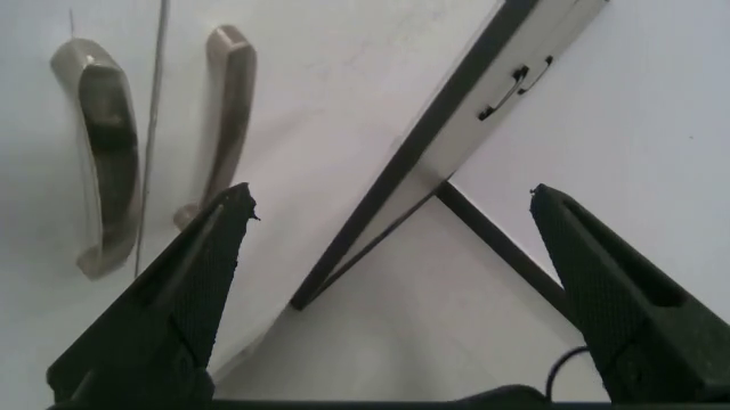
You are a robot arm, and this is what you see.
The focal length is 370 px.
How far from the camera would you say the surface at <405, 345> is? No need to be exact. Use a full sentence.
The depth at the surface at <405, 345> is 85 centimeters.
I wonder if the surface at <658, 82> is further away from the camera than the surface at <475, 325>.
No.
I'd like to know the distance between the surface at <638, 91> and the surface at <689, 57>. No need to be exact. Use a full sentence.
The surface at <638, 91> and the surface at <689, 57> are 10 centimeters apart.
distance camera the surface at <638, 91>
No need to be exact. Use a full sentence.
The surface at <638, 91> lies at roughly 79 centimeters from the camera.
Estimate how far from the lens the surface at <616, 27> is. No need to be exact. Use a full sentence.
The surface at <616, 27> has a depth from the camera of 76 centimeters.
Depth reading at the surface at <480, 368>? No need to be exact. Use a full sentence.
The distance from the camera to the surface at <480, 368> is 91 centimeters.
Distance of the surface at <689, 57> from the lens? No need to be exact. Use a full sentence.
Looking through the camera, the surface at <689, 57> is about 73 centimeters away.
